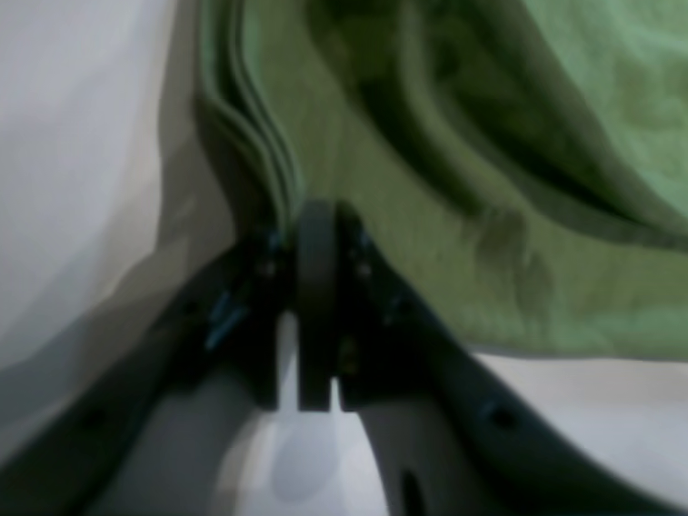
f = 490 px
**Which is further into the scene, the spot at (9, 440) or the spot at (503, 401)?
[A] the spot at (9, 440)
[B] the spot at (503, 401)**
[A] the spot at (9, 440)

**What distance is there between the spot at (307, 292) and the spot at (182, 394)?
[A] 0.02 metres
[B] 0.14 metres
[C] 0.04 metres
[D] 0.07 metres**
[C] 0.04 metres

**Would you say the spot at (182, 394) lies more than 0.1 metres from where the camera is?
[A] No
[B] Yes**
[A] No

